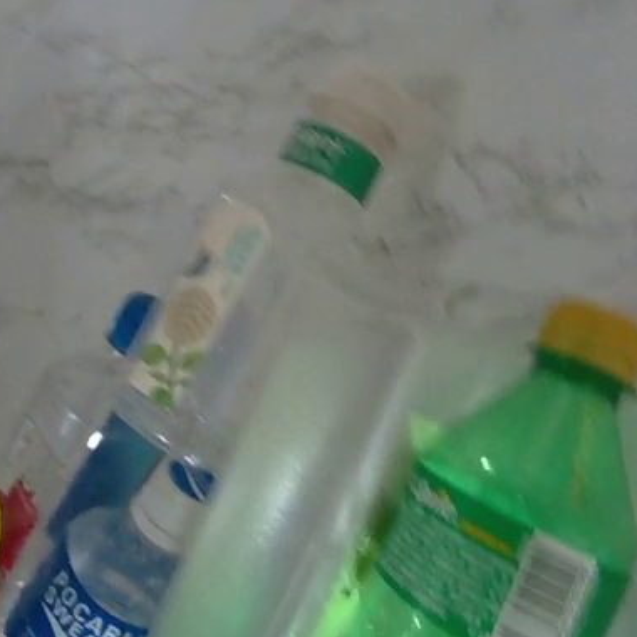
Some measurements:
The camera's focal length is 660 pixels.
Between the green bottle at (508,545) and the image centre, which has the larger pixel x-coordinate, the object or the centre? the object
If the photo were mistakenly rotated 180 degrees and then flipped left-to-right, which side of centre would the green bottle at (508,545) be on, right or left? right
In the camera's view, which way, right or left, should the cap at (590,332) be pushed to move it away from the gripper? right
